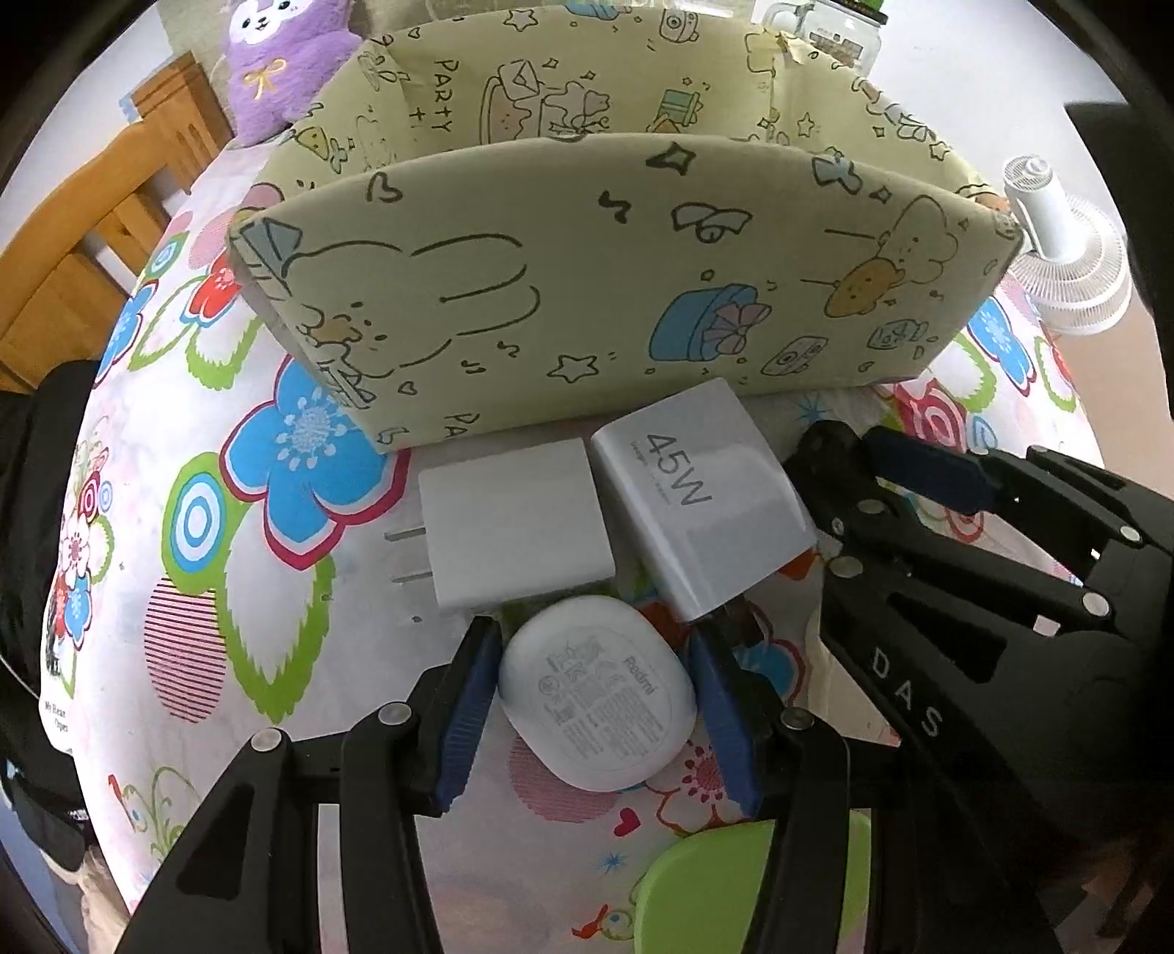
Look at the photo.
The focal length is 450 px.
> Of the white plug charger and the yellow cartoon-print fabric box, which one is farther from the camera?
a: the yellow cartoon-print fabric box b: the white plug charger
b
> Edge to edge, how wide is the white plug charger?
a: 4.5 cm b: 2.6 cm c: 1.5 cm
a
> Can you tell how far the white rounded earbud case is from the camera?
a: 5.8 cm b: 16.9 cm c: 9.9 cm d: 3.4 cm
c
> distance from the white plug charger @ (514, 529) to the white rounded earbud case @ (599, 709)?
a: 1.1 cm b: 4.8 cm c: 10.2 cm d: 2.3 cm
b
